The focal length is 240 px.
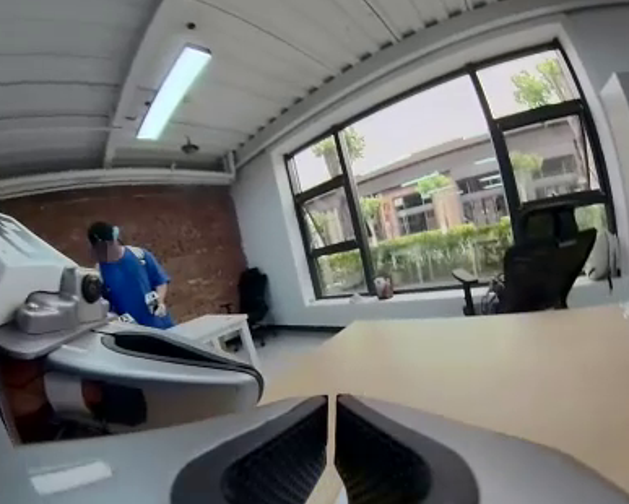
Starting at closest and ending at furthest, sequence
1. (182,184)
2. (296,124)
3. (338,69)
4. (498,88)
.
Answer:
(498,88) → (338,69) → (296,124) → (182,184)

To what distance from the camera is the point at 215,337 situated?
1.36m

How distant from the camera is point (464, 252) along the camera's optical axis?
2.22 metres

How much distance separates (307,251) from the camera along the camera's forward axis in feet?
11.15

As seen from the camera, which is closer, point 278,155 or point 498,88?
point 498,88

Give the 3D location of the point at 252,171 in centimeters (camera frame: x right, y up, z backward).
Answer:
(-90.9, 118.1, -352.1)

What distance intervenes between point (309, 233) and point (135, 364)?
10.843 ft

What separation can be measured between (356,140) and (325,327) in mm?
2353

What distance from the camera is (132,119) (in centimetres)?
206.7

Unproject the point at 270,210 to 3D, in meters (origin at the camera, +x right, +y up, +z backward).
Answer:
(-0.612, 0.579, -3.402)

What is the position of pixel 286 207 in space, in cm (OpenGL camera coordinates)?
(-37.3, 60.2, -329.1)

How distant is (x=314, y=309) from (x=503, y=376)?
287.5 centimetres

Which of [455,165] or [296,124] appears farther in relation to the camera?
[296,124]

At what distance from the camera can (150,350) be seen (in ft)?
0.43

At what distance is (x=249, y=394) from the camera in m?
0.11

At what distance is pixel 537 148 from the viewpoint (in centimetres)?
159.4

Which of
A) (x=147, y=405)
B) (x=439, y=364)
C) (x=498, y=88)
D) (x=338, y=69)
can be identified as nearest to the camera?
(x=147, y=405)

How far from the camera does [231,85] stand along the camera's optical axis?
2.11 meters

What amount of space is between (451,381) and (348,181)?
2669 millimetres

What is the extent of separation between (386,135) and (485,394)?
276.1 cm

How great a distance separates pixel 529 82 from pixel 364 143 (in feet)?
5.94

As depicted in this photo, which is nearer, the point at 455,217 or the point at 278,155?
the point at 455,217

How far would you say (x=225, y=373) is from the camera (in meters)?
0.11
